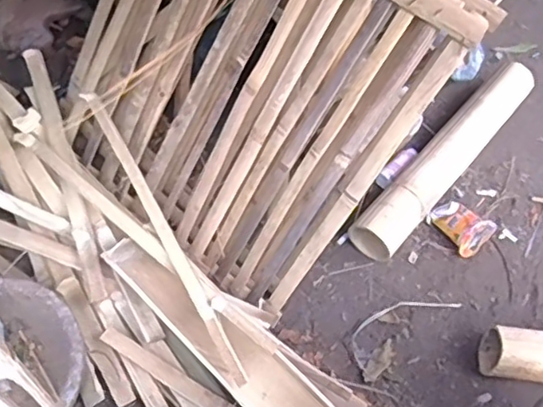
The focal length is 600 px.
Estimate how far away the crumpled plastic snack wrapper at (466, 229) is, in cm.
98.4
